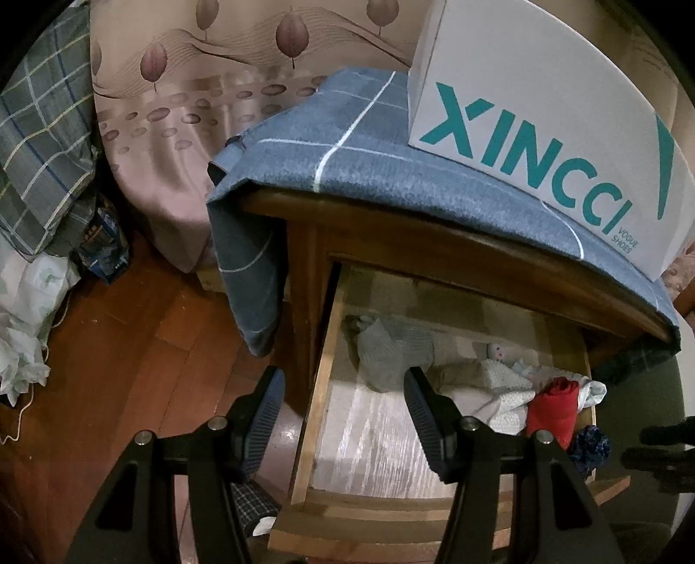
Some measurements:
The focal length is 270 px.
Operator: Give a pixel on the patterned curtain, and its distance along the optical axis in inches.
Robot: (x=194, y=109), 13.1 in
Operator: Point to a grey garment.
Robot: (x=392, y=353)
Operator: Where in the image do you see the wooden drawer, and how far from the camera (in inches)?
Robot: (x=322, y=390), 8.2 in
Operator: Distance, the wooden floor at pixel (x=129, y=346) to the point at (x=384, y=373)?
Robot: 24.5 in
